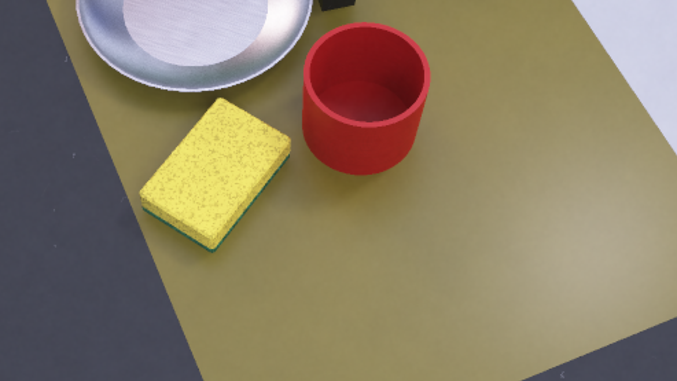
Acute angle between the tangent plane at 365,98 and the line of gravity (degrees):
90
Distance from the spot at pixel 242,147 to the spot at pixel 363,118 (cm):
11.6
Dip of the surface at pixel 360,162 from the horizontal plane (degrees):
89
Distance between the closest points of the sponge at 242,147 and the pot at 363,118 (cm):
1.7
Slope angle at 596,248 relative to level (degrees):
0
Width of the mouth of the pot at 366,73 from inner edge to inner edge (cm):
9.2
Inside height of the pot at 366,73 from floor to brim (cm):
7.4
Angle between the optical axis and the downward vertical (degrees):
30
